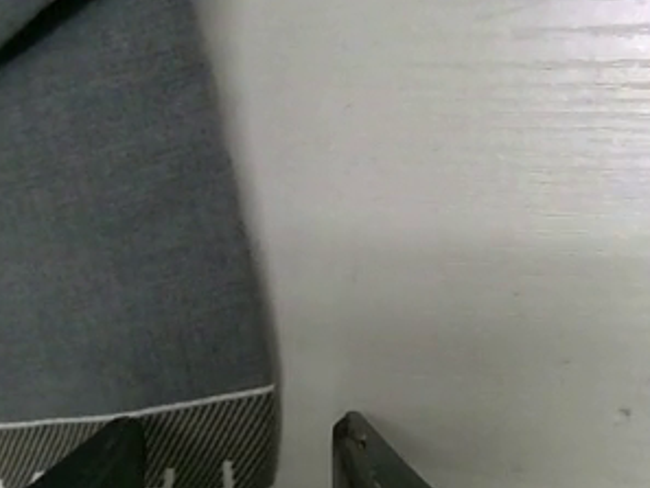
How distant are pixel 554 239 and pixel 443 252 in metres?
0.017

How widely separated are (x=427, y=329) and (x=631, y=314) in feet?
0.099

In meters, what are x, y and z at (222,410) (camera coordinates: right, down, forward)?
(-0.018, 0.029, 0.146)

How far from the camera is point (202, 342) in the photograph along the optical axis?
0.145 m

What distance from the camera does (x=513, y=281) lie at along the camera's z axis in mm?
134

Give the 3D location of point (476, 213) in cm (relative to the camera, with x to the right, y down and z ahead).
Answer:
(2.3, -0.4, 13.6)

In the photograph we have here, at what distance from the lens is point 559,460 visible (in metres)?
0.133

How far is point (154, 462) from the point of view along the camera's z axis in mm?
150

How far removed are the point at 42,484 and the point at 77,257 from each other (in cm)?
5.2

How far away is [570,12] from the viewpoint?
5.16 inches

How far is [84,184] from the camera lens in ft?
0.481

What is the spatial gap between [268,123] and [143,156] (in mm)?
21

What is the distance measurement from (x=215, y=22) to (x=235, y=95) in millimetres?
12

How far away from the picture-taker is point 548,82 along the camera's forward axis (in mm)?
132

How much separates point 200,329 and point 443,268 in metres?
0.042

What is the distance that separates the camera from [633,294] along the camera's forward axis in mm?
129

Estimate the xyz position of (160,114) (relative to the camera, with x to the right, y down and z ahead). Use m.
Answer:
(-0.027, -0.021, 0.144)

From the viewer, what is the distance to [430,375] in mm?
139
